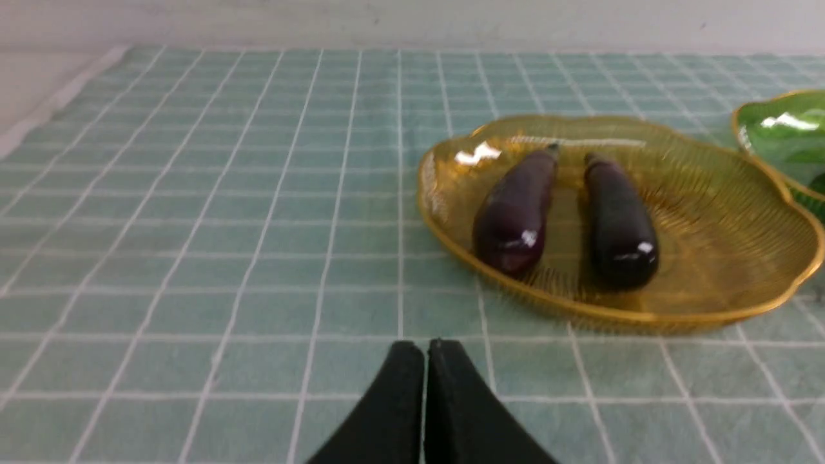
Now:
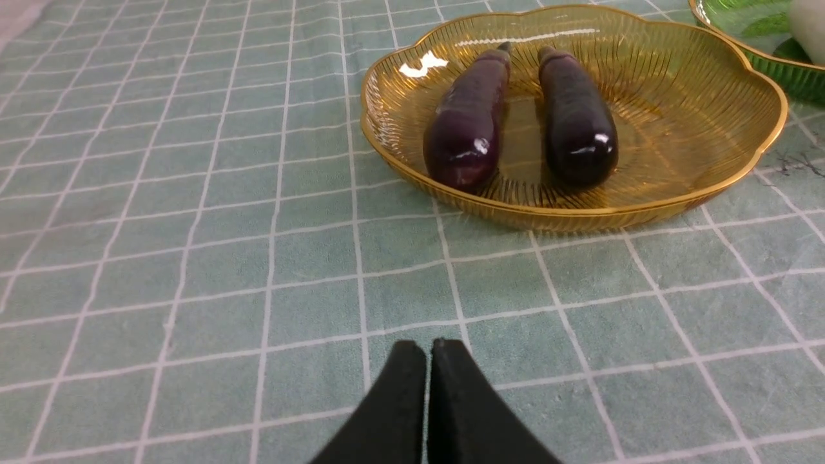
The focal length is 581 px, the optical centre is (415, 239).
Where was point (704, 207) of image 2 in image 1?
[738, 324]
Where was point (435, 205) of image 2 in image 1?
[477, 283]
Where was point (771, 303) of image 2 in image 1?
[800, 428]
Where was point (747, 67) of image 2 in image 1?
[787, 199]
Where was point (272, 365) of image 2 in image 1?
[309, 412]
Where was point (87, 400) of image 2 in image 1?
[130, 422]
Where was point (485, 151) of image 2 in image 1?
[532, 242]
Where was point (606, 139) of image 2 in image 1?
[648, 250]
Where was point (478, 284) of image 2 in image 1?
[514, 365]
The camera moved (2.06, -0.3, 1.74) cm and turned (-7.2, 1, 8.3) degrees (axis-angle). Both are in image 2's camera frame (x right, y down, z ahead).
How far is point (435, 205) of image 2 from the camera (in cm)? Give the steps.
Same point in image 1: (477, 283)
Lens distortion: small
Corrected for the turn = (477, 283) rotated by (7.2, -1, -8.3) degrees = (467, 201)
Disparity in x = 467 - 435 = 32 px
Pixels from centre = 467 - 415 = 52 px
Depth = (focal length * move right - pixels from centre * move ahead) / disparity = (581 * 2.06 - 52 * 1.74) / 32 = (1196.86 - 90.48) / 32 = 1106.38 / 32 = 34.6 cm
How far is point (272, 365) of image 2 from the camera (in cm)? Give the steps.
Same point in image 1: (309, 412)
Lens distortion: small
Corrected for the turn = (309, 412) rotated by (7.2, -1, -8.3) degrees = (322, 349)
Disparity in x = 322 - 272 = 50 px
Pixels from centre = 322 - 415 = -93 px
Depth = (focal length * move right - pixels from centre * move ahead) / disparity = (581 * 2.06 - (-93) * 1.74) / 50 = (1196.86 - (-161.82)) / 50 = 1358.68 / 50 = 27.2 cm
